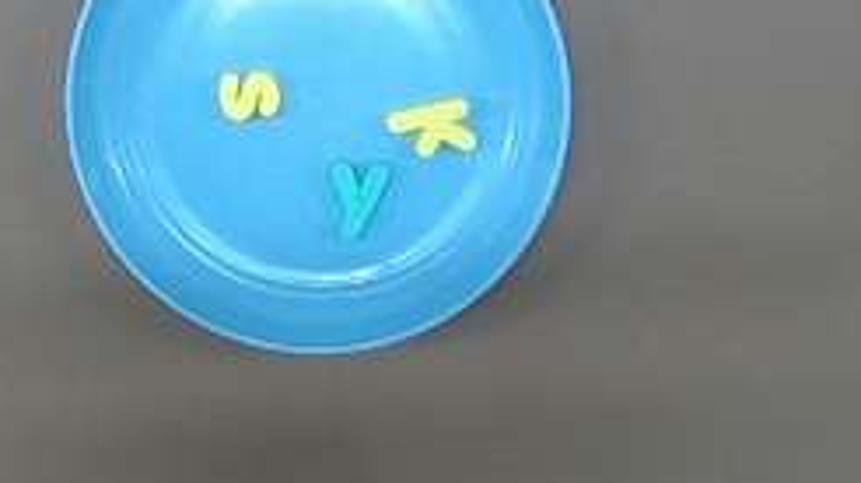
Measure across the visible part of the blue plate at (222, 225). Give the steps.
Actual size ≈ 19.8 cm
Edge pixels: (64, 103), (572, 103)
Apparent size = 572 - 64 = 508 px
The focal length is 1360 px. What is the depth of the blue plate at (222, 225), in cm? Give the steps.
Depth = focal length × actual size / apparent size = 1360 × 19.8 / 508 = 53.0 cm
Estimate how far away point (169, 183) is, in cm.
55.0
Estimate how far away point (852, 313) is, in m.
0.553
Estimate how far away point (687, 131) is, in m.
0.550
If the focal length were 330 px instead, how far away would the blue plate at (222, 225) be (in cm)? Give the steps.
Depth = focal length × actual size / apparent size = 330 × 19.8 / 508 = 12.9 cm
